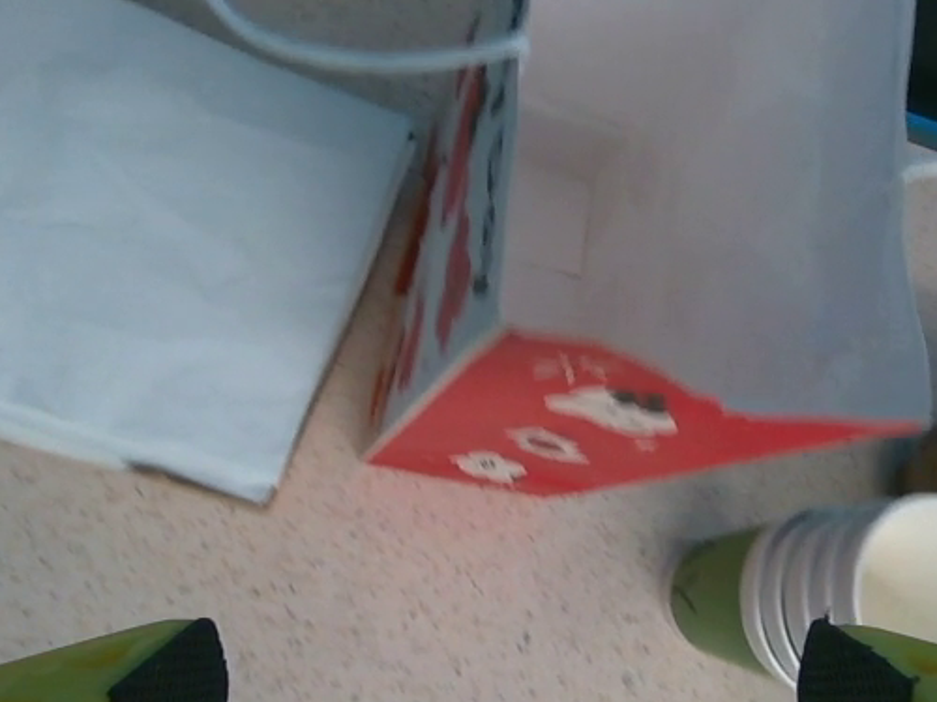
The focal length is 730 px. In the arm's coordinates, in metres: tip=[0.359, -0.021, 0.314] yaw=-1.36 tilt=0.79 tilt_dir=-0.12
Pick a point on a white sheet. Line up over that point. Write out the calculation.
White sheet: at (109, 225)
Where the gripper would land: (328, 601)
Gap right in the image ≈ -0.113 m
Gap up in the image ≈ 0.163 m
Image right, in the arm's axes = (cos(yaw), sin(yaw)) = (cos(-1.36), sin(-1.36)) = (0.209, -0.978)
Image up, in the arm's axes = (-sin(yaw), cos(yaw)) = (0.978, 0.209)
Move = gap right · image right + gap up · image up = -0.113 · (0.209, -0.978) + 0.163 · (0.978, 0.209) = (0.136, 0.145) m
Target = tip + move = (0.359, -0.021) + (0.136, 0.145) = (0.495, 0.124) m
Distance to move = √(0.136² + 0.145²) = 0.199 m
Lined up before moving (within 0.02 m)? 0.199 ≥ 0.02, so no
